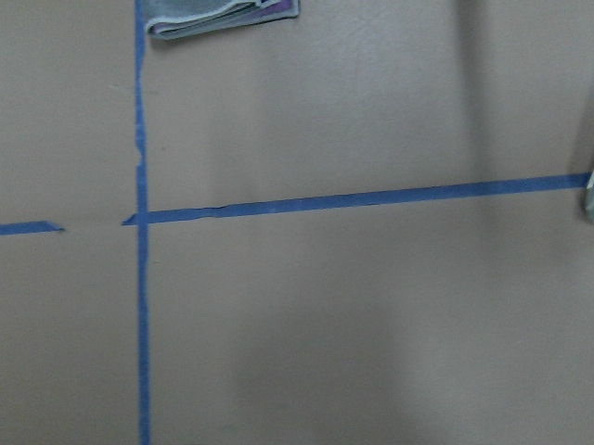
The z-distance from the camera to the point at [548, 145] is 12 inches.
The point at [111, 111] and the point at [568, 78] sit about 14 inches from each other.
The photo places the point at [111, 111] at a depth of 15 inches.
